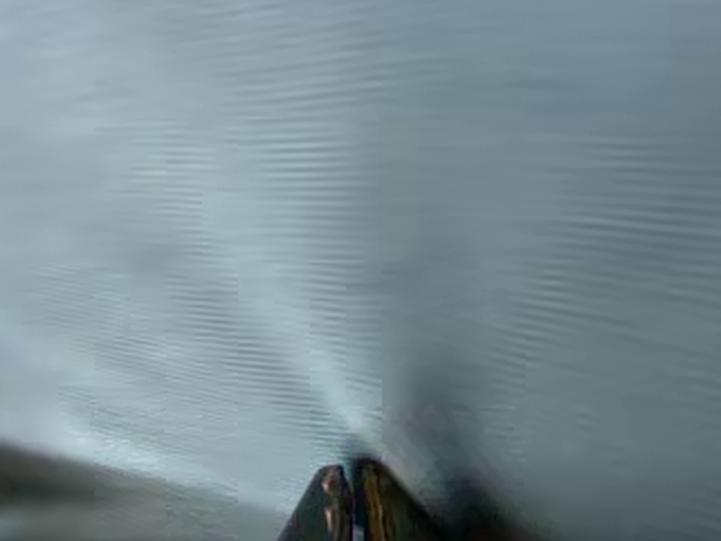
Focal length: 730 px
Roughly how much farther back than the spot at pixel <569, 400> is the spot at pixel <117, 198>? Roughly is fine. about 25 millimeters
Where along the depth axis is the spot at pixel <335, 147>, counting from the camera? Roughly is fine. about 86 millimeters
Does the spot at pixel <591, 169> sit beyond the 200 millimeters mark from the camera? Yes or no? no
